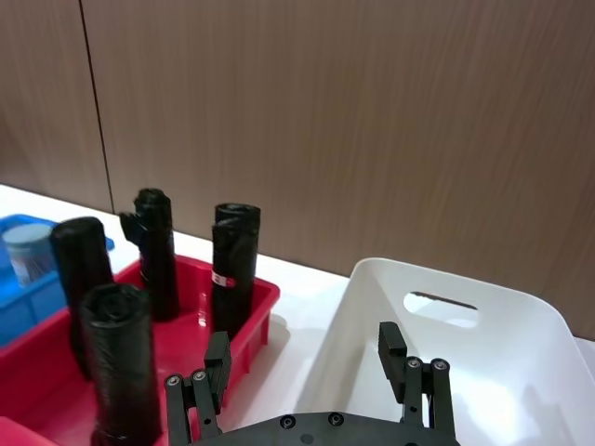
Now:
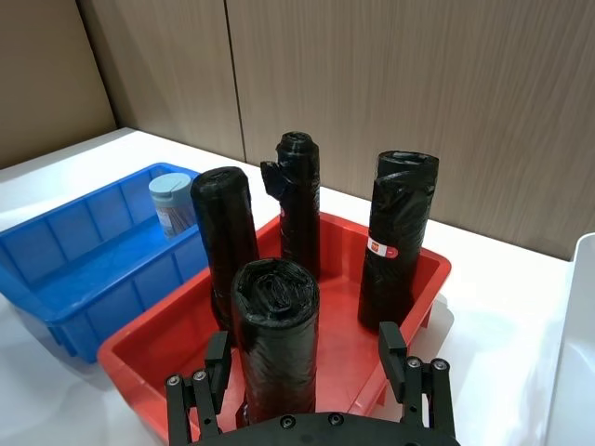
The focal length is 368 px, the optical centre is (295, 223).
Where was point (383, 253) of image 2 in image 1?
[224, 283]
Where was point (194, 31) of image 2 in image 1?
[60, 91]
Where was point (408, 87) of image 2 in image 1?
[251, 153]
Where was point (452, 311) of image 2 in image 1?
[289, 330]
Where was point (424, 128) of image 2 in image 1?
[266, 185]
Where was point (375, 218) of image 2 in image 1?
[216, 256]
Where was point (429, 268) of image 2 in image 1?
[262, 293]
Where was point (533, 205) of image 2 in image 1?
[348, 244]
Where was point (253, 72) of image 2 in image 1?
[120, 132]
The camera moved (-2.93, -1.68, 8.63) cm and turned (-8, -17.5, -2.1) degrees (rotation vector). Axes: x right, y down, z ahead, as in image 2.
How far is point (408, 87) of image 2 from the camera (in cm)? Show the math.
Same point in image 1: (251, 153)
Lens distortion: small
With the camera's turn undone = (251, 153) rotated by (8, 17.5, 2.1) degrees = (369, 97)
Shift in x = 369 - 408 = -39 px
Pixels from centre = 369 - 295 = 74 px
Depth = (focal length * move right - pixels from centre * move ahead) / shift = (368 * (-2.93) - 74 * 8.63) / (-39) = (-1078.24 - 638.62) / (-39) = -1716.86 / (-39) = 44.0 cm
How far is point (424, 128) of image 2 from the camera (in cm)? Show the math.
Same point in image 1: (266, 185)
Lens distortion: small
With the camera's turn undone = (266, 185) rotated by (8, 17.5, 2.1) degrees = (383, 131)
Shift in x = 383 - 424 = -41 px
Pixels from centre = 383 - 295 = 88 px
Depth = (focal length * move right - pixels from centre * move ahead) / shift = (368 * (-2.93) - 88 * 8.63) / (-41) = (-1078.24 - 759.44) / (-41) = -1837.68 / (-41) = 44.8 cm
